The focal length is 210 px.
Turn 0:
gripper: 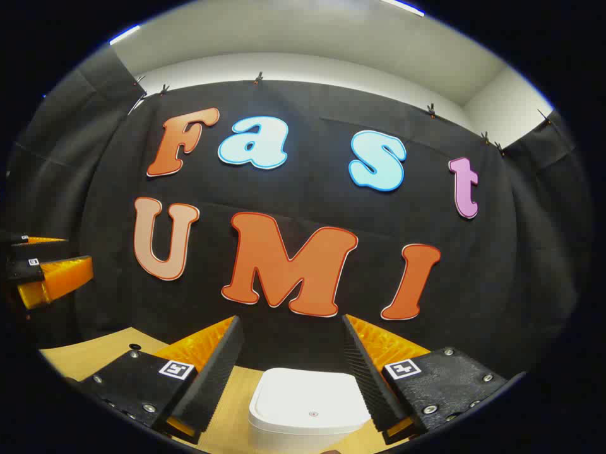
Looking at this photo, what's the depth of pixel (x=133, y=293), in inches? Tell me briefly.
Somewhere near 22.5 inches.
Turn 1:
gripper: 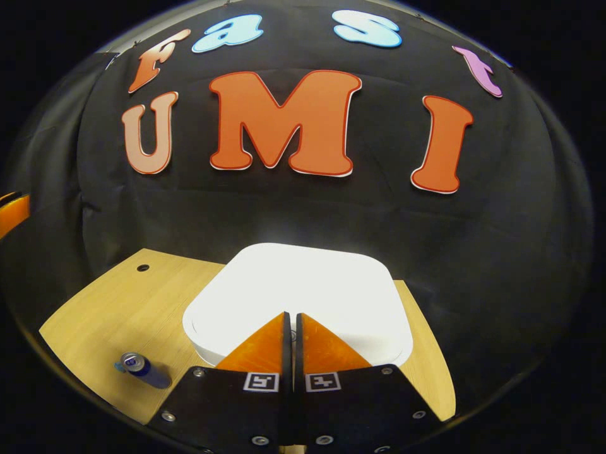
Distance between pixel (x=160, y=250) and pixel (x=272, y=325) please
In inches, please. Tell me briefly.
It's about 33.3 inches.
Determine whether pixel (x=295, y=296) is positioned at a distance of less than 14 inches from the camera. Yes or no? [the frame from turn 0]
No.
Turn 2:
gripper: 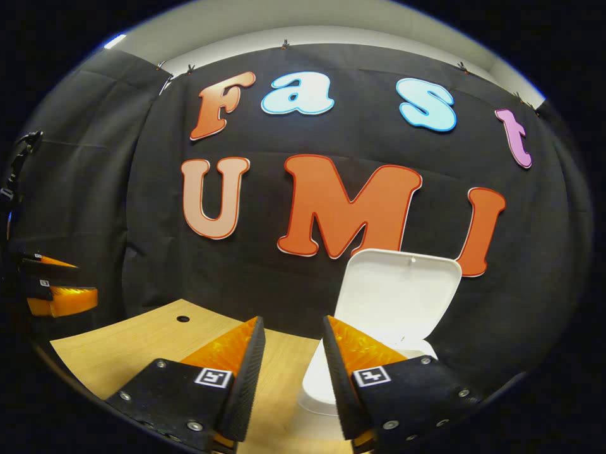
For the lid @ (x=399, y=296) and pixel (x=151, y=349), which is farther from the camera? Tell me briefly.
pixel (x=151, y=349)
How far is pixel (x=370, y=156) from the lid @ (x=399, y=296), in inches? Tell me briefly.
My estimate is 15.7 inches.
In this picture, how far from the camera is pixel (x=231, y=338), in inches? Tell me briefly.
Somewhere near 4.1 inches.
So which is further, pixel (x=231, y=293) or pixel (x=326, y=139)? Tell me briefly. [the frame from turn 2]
Pixel (x=231, y=293) is farther.
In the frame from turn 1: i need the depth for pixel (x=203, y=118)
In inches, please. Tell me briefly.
Depth: 16.7 inches.
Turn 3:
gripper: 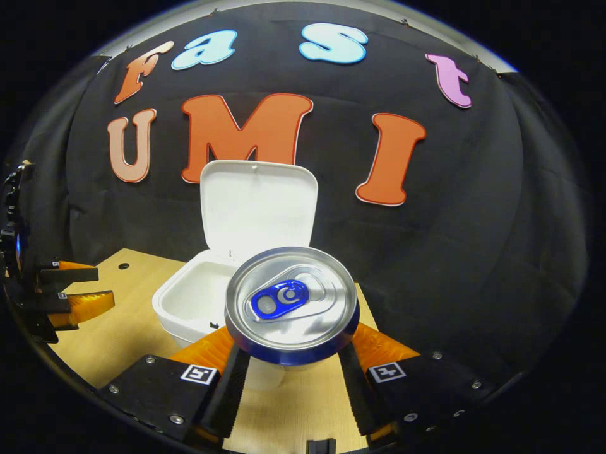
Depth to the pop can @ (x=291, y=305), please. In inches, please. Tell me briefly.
Roughly 3.4 inches from the viewpoint.
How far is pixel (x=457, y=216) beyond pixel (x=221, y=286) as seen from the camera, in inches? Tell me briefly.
Close to 6.8 inches.
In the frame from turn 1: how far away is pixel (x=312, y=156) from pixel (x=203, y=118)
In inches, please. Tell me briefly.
approx 12.6 inches
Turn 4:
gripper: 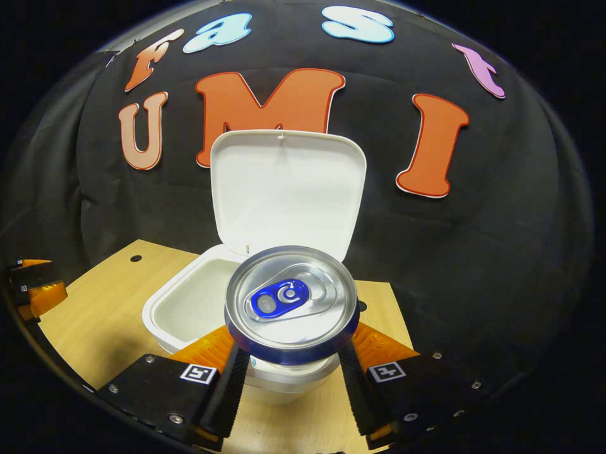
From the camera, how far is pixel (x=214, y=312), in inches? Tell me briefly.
Its depth is about 10.9 inches.
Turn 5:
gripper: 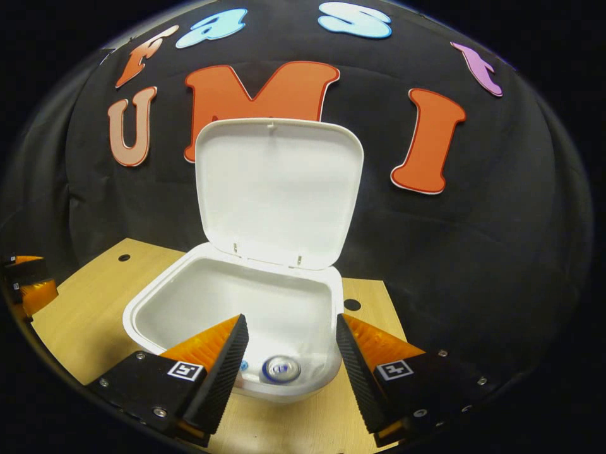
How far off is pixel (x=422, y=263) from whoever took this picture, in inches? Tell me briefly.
22.5 inches or so.
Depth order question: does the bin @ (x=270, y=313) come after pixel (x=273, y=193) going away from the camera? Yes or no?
Yes.
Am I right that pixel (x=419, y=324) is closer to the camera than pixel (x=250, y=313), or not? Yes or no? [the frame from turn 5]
No.
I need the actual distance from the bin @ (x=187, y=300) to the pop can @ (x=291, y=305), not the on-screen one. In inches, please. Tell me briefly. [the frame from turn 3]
About 11.3 inches.
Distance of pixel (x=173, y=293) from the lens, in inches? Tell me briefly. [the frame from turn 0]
The camera is 22.5 inches from pixel (x=173, y=293).
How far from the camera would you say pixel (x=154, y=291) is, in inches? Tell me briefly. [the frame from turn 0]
Roughly 22.5 inches from the viewpoint.
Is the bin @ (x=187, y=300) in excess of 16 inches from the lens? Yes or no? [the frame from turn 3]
No.
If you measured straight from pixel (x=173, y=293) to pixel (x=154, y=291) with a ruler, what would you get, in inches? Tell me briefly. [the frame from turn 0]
Somewhere around 3.9 inches.
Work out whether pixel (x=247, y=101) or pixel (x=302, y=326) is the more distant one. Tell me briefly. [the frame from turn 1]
I'd go with pixel (x=247, y=101).
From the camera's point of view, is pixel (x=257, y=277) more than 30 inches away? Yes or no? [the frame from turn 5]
No.
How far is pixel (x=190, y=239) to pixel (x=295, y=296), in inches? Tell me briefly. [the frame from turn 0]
~15.0 inches
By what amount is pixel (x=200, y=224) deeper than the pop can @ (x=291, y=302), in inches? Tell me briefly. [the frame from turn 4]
That's about 21.4 inches.
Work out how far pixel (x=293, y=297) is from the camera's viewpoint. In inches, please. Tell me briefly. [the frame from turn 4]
Estimated at 3.5 inches.
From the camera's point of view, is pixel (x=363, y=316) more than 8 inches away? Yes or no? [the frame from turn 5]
Yes.
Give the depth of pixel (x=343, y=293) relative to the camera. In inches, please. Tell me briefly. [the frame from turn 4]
Its depth is about 3.6 inches.
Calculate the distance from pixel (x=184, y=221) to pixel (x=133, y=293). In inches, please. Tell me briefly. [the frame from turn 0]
roughly 18.0 inches
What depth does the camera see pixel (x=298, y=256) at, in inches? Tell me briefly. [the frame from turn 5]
About 10.4 inches from the camera.
